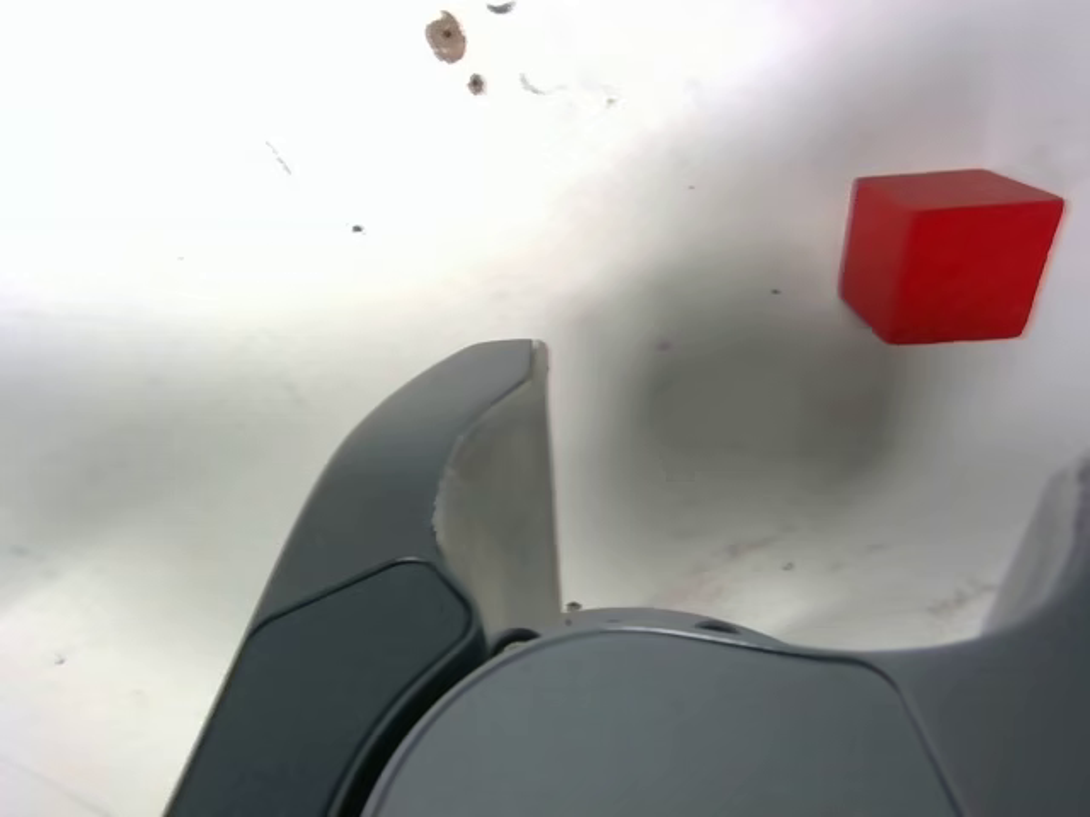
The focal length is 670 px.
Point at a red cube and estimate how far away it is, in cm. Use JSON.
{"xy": [947, 252], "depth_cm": 17.9}
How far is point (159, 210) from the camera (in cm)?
21.7
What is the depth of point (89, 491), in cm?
27.9
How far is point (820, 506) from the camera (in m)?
0.277
